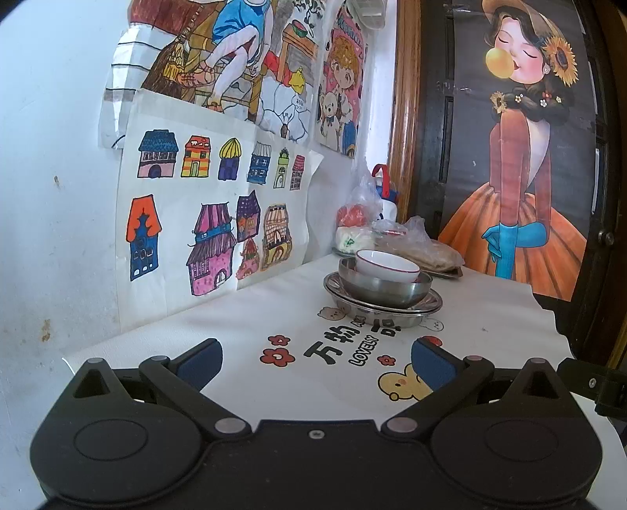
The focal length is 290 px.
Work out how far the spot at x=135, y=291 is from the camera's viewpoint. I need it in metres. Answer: 0.259
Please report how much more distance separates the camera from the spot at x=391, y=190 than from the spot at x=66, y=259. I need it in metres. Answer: 0.577
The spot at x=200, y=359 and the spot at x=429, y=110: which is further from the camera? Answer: spot at x=429, y=110
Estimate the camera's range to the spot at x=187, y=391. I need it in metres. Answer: 0.072
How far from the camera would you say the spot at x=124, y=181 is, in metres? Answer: 0.219
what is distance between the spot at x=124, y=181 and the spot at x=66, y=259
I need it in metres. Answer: 0.089
